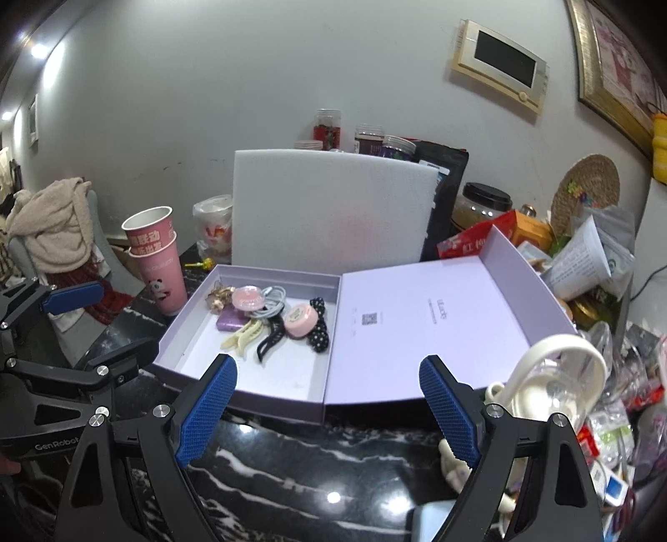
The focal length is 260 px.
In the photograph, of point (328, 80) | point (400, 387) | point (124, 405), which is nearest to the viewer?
point (400, 387)

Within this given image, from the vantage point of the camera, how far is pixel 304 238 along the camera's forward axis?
41.4 cm

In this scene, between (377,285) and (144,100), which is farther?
(144,100)

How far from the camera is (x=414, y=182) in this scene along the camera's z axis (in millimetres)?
322

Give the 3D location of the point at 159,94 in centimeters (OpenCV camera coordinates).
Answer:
(-51.6, -58.1, 49.0)

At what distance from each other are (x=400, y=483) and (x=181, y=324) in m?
0.347

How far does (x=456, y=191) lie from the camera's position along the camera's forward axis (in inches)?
11.76

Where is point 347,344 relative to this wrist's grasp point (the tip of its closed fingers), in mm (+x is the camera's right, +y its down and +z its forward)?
(20, 31, 154)

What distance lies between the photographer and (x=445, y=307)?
28.5 centimetres

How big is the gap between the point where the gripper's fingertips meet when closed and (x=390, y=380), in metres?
0.129

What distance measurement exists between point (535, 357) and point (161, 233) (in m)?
0.441

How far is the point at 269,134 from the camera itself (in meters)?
0.536

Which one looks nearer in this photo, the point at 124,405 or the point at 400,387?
the point at 400,387

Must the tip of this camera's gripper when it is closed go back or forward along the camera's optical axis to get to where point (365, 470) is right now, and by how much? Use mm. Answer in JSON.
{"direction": "forward", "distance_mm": 92}

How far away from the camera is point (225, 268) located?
0.422 metres

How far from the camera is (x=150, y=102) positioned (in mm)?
506

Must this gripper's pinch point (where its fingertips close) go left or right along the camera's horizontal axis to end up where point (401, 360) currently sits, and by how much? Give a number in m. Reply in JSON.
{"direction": "right", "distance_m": 0.072}

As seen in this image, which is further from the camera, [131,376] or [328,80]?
[328,80]

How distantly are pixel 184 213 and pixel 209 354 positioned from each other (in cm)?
59.1

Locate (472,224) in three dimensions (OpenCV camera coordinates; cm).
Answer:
(28.8, -12.2, 44.8)

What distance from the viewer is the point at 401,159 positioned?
1.232ft

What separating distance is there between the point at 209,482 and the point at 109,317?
86.7 centimetres

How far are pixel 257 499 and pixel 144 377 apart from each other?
0.235 meters

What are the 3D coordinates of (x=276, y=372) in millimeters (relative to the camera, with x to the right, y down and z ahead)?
(-69, 115, 319)

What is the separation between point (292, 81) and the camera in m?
0.450

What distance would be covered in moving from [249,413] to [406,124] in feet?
1.961

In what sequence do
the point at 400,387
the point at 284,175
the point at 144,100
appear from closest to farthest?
1. the point at 400,387
2. the point at 284,175
3. the point at 144,100
